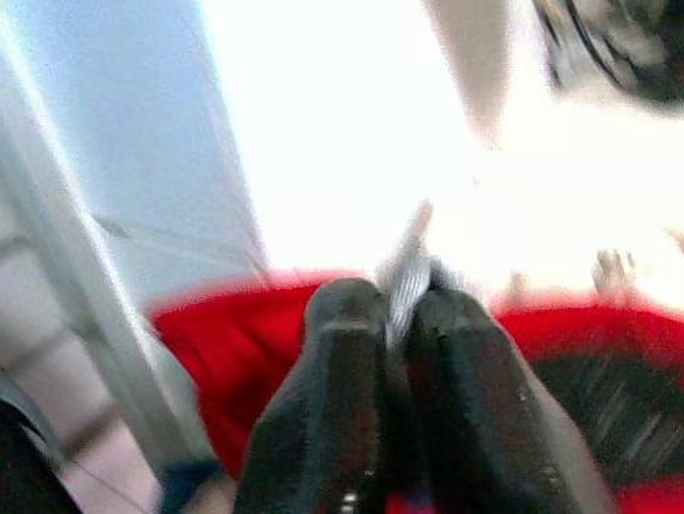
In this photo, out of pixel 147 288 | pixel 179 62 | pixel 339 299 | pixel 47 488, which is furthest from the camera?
pixel 47 488

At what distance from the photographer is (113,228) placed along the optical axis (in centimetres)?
28.8

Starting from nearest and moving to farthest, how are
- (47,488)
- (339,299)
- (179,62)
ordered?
(339,299) → (179,62) → (47,488)

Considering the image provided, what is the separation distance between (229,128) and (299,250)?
0.057m

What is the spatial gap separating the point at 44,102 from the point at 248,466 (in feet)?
0.862

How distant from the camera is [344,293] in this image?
87 mm

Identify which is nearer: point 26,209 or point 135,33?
point 135,33

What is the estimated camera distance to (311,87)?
0.217 m

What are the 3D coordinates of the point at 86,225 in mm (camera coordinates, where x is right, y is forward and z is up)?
(-137, 299, 17)

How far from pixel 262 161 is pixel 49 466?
33.2 cm

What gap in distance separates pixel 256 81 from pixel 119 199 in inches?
4.51

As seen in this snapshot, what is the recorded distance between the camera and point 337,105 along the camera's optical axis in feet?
0.761

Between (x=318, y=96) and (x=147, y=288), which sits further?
(x=147, y=288)

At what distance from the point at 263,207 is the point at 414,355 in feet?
0.493

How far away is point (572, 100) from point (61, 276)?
1.311 feet

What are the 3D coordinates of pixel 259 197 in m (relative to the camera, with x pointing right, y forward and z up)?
(-0.032, 0.218, 0.024)

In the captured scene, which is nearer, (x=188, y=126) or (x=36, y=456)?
(x=188, y=126)

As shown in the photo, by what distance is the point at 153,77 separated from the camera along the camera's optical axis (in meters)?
0.219

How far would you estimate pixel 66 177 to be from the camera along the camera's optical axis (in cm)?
28.7

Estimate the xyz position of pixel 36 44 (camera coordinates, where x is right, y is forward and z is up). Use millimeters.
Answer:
(-137, 249, 95)

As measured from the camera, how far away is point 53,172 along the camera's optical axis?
28.8 cm

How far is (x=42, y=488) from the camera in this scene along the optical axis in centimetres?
39.2

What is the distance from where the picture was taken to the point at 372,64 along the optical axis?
24.5 centimetres
